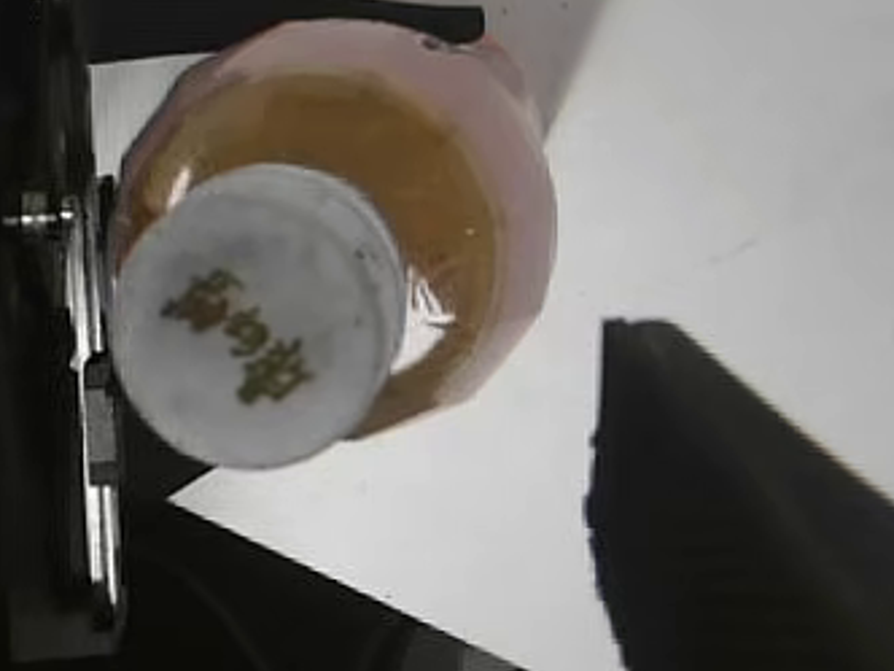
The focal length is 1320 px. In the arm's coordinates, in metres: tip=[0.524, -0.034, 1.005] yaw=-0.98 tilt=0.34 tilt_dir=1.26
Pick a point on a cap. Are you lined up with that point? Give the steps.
Cap: at (257, 319)
Going straight down, the gripper lands at: (298, 424)
Offset right in the image ≈ -0.004 m
Offset up in the image ≈ 0.010 m
Image right, in the arm's axes = (cos(yaw), sin(yaw)) = (cos(-0.98), sin(-0.98)) = (0.557, -0.830)
Image up, in the arm's axes = (-sin(yaw), cos(yaw)) = (0.830, 0.557)
Move = offset right × image right + offset up × image up = -0.004 × (0.557, -0.830) + 0.010 × (0.830, 0.557) = (0.006, 0.009) m
Target = tip + move = (0.524, -0.034) + (0.006, 0.009) = (0.530, -0.025) m
Distance to move = √(0.006² + 0.009²) = 0.011 m
Lined up (within 0.02 m)? 0.011 < 0.02, so yes
